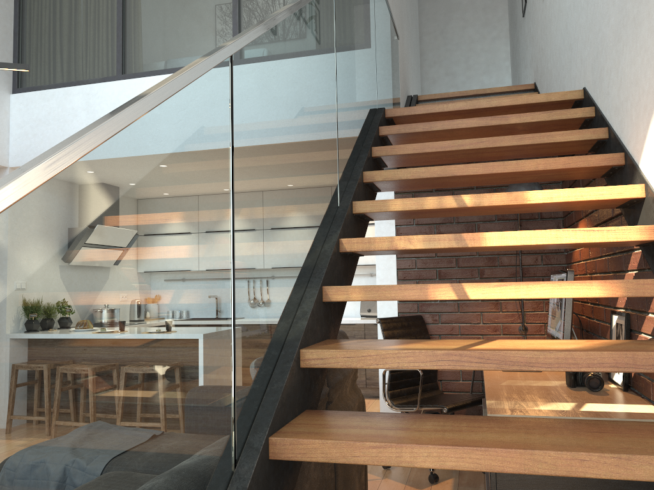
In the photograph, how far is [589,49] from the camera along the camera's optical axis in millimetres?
2933

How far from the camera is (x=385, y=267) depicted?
4348 mm

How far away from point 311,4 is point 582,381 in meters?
1.91

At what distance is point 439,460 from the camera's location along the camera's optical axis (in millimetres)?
1214

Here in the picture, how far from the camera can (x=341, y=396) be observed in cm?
266

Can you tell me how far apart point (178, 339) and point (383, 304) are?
340 centimetres

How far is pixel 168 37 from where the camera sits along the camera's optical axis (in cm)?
502

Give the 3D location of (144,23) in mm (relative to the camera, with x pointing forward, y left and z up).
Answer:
(5093, 1640, 1996)

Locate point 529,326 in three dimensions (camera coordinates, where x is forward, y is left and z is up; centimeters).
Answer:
(406, -145, -59)

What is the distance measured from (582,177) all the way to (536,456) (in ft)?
5.82

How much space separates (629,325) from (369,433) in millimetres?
1587

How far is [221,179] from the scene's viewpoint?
48.2 inches

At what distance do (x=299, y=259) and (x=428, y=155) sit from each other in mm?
1357

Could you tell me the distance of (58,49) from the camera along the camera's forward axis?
531 cm

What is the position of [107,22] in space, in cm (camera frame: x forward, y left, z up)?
(519, 201, 204)

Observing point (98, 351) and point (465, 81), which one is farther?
point (465, 81)

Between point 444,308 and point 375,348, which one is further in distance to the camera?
point 444,308

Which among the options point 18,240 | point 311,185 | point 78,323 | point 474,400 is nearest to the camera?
point 18,240

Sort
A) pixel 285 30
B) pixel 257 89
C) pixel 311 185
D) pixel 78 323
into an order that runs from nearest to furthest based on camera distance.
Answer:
pixel 78 323, pixel 257 89, pixel 285 30, pixel 311 185

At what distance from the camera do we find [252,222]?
139cm

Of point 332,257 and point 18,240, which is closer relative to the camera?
point 18,240

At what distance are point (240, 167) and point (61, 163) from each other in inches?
24.1

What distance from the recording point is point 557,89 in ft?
13.2
